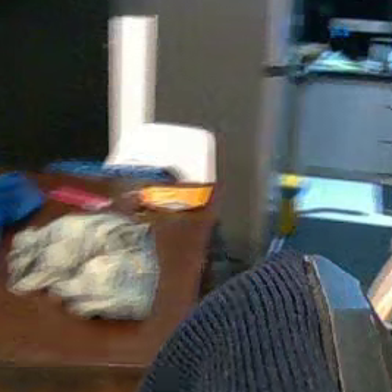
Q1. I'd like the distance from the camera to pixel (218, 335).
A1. 80 millimeters.

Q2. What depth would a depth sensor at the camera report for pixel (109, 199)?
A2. 1052 millimeters.

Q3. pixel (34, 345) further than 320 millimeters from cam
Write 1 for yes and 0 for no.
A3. 1

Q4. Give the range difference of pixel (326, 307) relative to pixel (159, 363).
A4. -21 millimeters.

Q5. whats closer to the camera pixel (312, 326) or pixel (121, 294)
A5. Pixel (312, 326).

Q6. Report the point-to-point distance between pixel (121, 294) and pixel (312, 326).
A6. 595 millimeters.

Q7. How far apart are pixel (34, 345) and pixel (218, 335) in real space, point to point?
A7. 554 millimeters.

